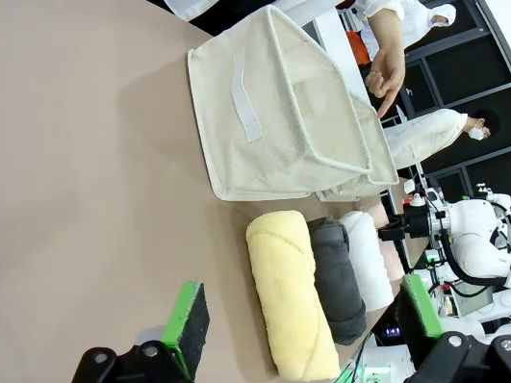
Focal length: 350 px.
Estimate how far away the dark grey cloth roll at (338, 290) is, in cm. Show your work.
Actual size ≈ 21.0 cm
Endpoints: (320, 217), (352, 342)
Size in pixels = √((352 − 320)² + (342 − 217)²) = 129 px
Depth = focal length × actual size ÷ size in pixels = 350 × 21.0 ÷ 129 = 57.0 cm
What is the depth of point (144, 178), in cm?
32.6
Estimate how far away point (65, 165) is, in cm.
24.7
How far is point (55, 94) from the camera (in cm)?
24.9
